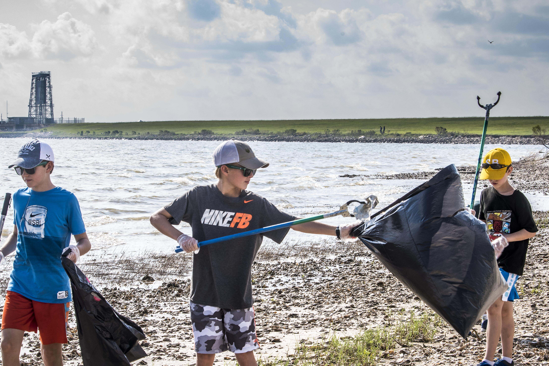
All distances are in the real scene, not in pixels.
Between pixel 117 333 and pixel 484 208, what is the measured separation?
10.5 feet

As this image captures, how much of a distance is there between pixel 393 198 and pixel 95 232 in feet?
38.2

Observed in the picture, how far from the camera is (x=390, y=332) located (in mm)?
6404

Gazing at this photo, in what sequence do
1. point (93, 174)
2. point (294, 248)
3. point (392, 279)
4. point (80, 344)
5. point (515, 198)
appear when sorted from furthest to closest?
point (93, 174) → point (294, 248) → point (392, 279) → point (515, 198) → point (80, 344)

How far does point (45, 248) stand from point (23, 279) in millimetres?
245

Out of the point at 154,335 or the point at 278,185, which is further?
the point at 278,185

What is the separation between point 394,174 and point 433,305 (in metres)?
34.8

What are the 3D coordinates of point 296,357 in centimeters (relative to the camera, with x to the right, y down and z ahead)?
(22, 170, 571)

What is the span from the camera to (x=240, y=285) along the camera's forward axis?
3706 millimetres

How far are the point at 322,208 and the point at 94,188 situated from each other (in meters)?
12.7

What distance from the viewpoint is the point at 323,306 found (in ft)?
26.5

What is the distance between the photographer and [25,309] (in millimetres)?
3811

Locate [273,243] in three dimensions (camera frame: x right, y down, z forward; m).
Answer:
(-0.03, 1.47, 14.43)

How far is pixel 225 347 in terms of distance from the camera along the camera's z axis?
148 inches

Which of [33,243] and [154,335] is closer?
[33,243]

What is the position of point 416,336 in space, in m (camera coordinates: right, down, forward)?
(1.46, 1.60, 6.14)

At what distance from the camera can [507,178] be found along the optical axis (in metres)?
5.08

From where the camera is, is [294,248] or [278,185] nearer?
[294,248]

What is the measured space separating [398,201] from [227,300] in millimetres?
1311

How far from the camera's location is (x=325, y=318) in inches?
295

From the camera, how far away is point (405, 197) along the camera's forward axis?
3954 millimetres

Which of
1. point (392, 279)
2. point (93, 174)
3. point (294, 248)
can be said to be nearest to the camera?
point (392, 279)

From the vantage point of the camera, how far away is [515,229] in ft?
16.4
